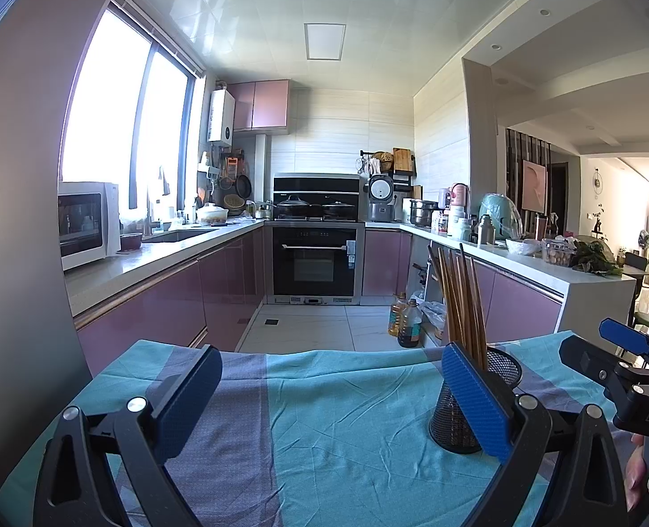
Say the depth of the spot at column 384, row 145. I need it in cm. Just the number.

283.6

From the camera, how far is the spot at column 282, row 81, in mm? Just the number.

2383

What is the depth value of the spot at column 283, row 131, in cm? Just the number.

268.2

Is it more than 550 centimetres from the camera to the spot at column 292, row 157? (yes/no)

no

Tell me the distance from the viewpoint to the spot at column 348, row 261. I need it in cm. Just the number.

253.8

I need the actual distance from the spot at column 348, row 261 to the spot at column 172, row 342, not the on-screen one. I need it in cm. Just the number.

190.6

